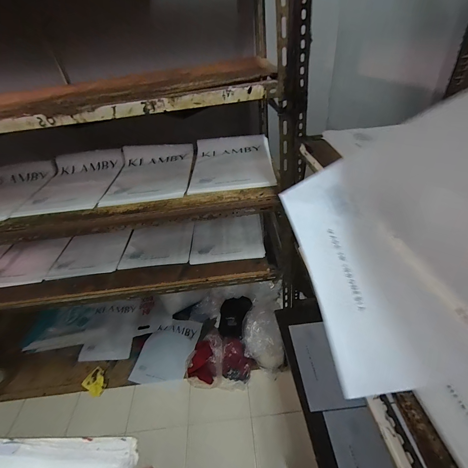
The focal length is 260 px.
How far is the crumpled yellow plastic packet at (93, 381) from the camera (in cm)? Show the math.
Edges: (103, 369), (84, 390)
Real size ≈ 15.4 cm
Size in pixels = √((103 - 84)² + (390 - 369)²) = 28 px
Depth = focal length × real size / size in pixels = 260 × 15.4 / 28 = 143.0 cm
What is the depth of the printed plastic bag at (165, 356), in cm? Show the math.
Edges: (129, 381), (202, 324)
Real size ≈ 53.9 cm
Size in pixels = √((202 - 129)² + (381 - 324)²) = 93 px
Depth = focal length × real size / size in pixels = 260 × 53.9 / 93 = 150.7 cm
